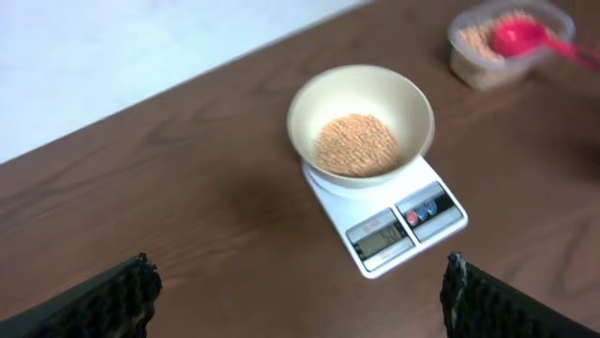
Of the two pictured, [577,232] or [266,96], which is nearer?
[577,232]

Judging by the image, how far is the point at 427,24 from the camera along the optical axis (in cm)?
58.3

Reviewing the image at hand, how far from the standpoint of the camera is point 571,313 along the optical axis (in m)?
0.33

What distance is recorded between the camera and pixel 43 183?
1.649 feet

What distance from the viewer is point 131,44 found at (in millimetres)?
481

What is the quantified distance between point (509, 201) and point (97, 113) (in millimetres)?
676

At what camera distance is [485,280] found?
8.0cm

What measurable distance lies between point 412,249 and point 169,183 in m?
0.36

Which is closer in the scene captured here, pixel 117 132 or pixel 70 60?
pixel 70 60

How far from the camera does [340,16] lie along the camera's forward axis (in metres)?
0.62

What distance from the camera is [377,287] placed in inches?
14.46

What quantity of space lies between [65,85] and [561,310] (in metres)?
0.74

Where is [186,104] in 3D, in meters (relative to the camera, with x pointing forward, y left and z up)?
(0.552, 0.213, 0.117)

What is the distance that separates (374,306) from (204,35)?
1.636ft

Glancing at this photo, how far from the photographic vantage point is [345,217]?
39.3cm

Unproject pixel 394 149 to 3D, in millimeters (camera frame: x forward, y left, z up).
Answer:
(408, -122, 26)

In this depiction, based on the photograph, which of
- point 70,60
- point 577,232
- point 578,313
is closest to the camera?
point 578,313

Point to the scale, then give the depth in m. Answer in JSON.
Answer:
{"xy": [398, 225], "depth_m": 0.384}
